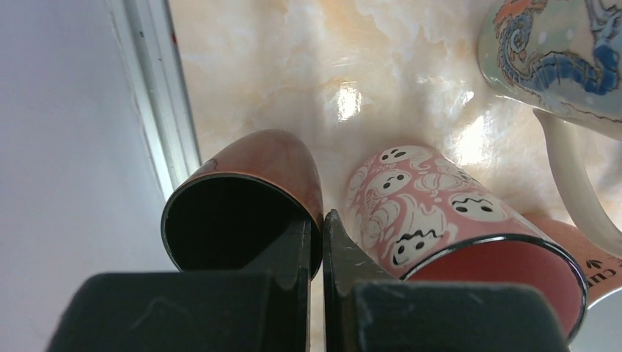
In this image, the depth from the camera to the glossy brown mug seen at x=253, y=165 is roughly 4.8 in.
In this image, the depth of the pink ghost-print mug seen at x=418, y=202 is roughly 5.6 in.
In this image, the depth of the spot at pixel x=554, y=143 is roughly 6.6 in.
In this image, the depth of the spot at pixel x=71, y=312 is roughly 1.2 in.
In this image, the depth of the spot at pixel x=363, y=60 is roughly 7.8 in.
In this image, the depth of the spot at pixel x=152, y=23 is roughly 7.4 in.
